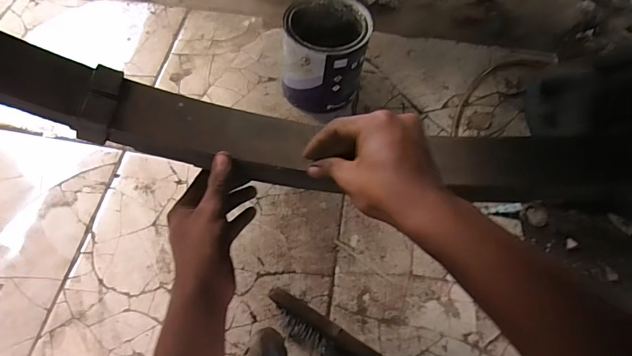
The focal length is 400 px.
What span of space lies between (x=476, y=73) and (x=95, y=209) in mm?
749

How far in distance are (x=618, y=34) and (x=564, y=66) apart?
0.163 metres

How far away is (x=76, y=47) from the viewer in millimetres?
764

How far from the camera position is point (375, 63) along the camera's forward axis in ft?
2.715

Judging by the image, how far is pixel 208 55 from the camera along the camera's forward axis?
0.807m

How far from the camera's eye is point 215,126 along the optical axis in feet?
1.318

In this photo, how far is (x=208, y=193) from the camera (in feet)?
1.210

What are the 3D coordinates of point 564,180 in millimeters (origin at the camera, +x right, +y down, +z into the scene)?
(420, 5, 717)

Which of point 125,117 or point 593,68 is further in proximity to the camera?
point 593,68

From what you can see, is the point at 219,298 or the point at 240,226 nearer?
the point at 219,298

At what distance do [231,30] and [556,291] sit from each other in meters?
0.768

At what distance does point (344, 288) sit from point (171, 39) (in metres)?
0.611

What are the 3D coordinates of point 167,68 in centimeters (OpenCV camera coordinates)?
(-30.0, -22.0, 78.0)

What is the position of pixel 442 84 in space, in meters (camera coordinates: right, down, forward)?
(0.243, -0.181, 0.804)

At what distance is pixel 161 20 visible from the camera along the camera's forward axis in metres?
0.840

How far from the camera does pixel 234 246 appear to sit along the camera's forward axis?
0.620 meters

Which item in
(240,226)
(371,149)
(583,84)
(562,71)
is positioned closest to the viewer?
(371,149)

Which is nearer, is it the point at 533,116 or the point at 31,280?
the point at 31,280

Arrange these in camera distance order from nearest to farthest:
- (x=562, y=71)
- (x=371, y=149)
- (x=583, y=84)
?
(x=371, y=149) → (x=583, y=84) → (x=562, y=71)

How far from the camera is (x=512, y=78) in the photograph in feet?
2.647

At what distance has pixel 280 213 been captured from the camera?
65.8 cm

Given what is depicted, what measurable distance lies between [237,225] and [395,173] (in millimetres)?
193

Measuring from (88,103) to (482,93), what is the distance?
70.2 centimetres
